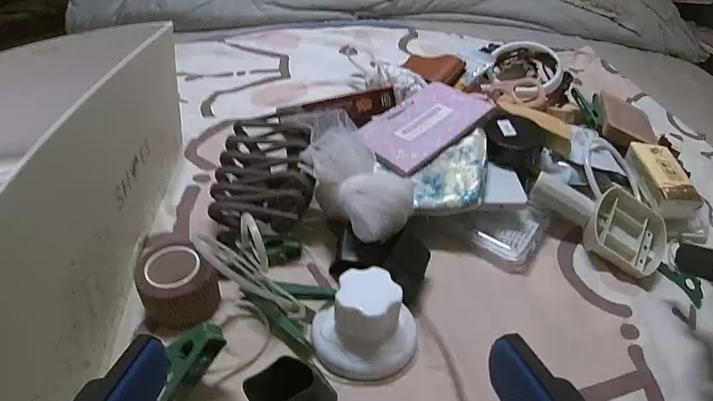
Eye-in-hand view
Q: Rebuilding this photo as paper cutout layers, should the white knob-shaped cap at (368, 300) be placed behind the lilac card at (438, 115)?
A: no
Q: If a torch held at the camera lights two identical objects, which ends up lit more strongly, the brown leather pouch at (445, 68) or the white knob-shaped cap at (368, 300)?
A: the white knob-shaped cap
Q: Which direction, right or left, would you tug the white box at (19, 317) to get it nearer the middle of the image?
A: right
